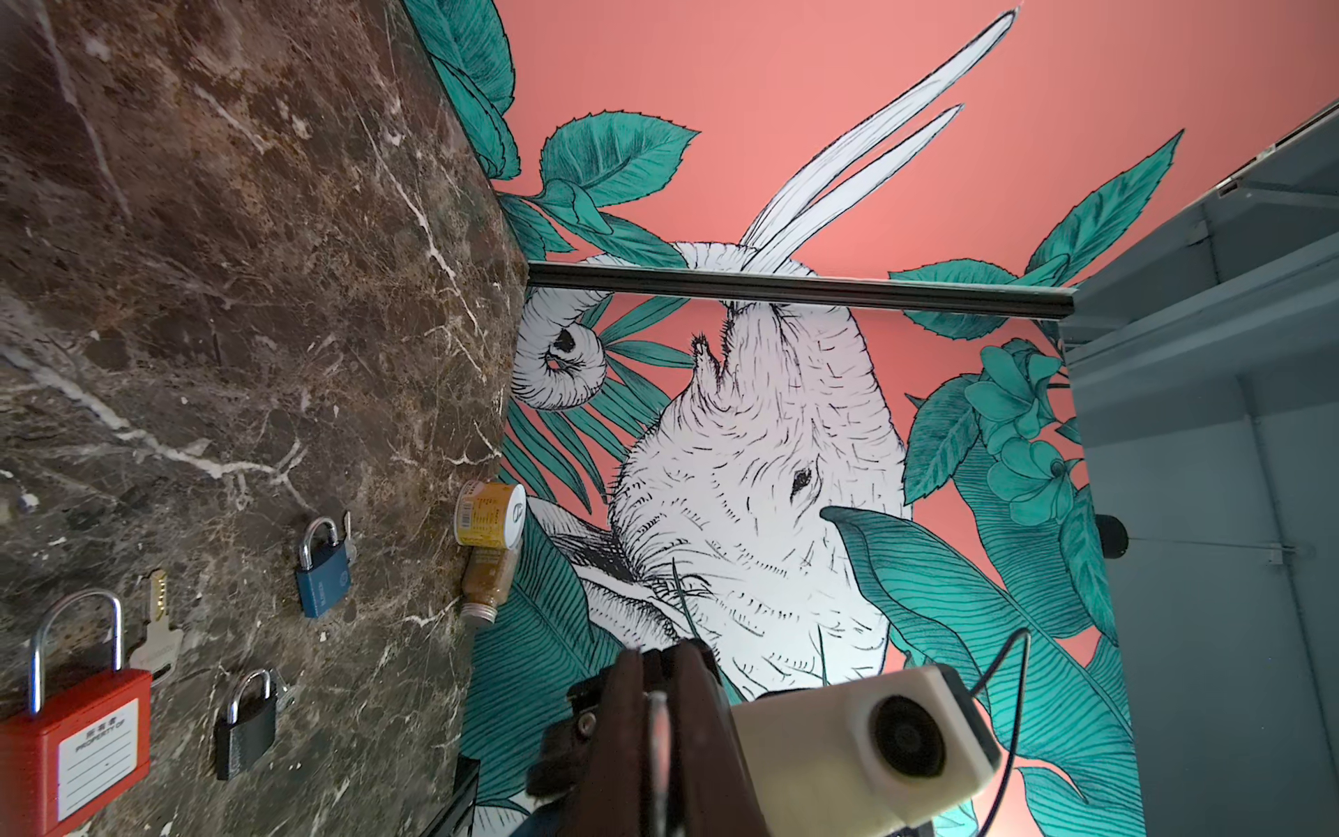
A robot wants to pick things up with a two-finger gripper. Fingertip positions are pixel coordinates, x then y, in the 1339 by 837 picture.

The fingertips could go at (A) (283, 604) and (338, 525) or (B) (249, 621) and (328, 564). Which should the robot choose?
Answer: A

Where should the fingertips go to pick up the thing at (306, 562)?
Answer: [[282, 589], [342, 536]]

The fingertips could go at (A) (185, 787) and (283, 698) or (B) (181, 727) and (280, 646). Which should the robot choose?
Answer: A

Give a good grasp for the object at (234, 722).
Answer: [[199, 732], [279, 707]]

